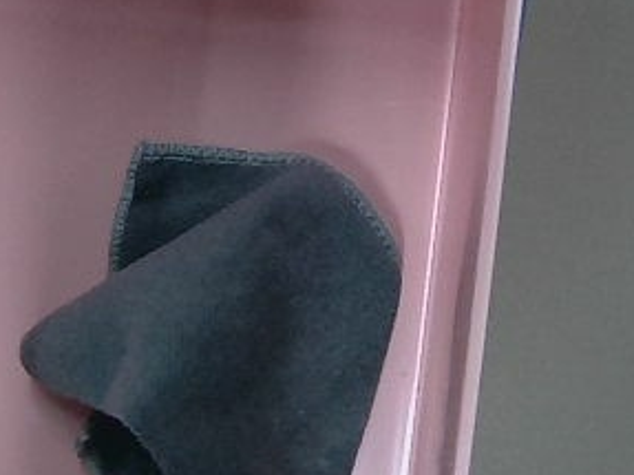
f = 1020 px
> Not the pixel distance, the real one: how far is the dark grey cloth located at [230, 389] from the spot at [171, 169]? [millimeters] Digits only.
88
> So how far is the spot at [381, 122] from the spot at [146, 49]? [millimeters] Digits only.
90
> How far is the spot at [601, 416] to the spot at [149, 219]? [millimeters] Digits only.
180
